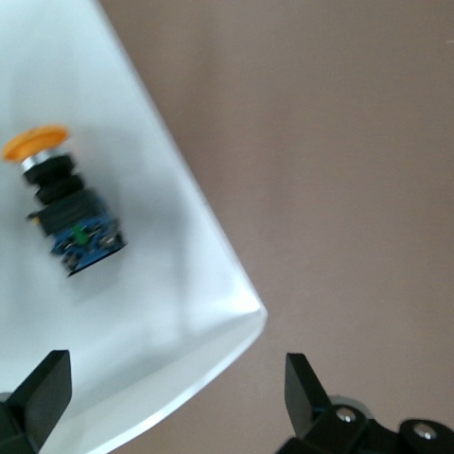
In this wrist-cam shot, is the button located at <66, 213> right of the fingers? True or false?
false
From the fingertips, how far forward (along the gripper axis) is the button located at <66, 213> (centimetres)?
4.6 centimetres
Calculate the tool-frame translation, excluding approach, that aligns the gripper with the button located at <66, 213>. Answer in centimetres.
left: 6.6 centimetres, up: 6.3 centimetres
